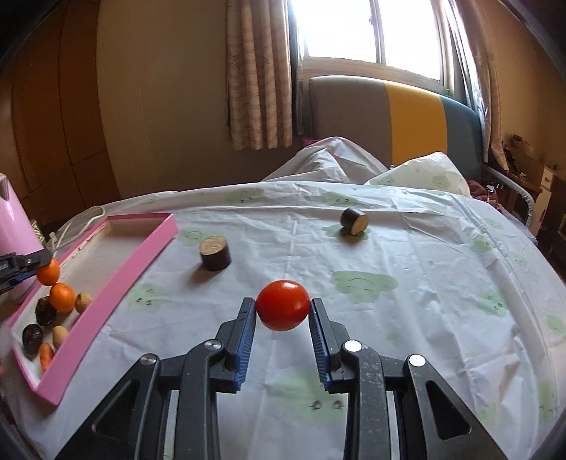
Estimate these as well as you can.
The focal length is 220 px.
> If you measured straight from the spot at 181,264 to the spot at 236,201 with a ruler, what would you get? Give it in mm. Digits only.
166
> Where in the image do you see the tray, and how far from the camera (in mm)?
142,255, 227 mm
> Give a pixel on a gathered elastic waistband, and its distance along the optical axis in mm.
not in the image
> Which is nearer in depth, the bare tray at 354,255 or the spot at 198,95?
not in view
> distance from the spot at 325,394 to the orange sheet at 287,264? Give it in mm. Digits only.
not in this picture
> Compute the depth of the tomato at 282,305 in camera coordinates. Give it in mm. Digits only.
112
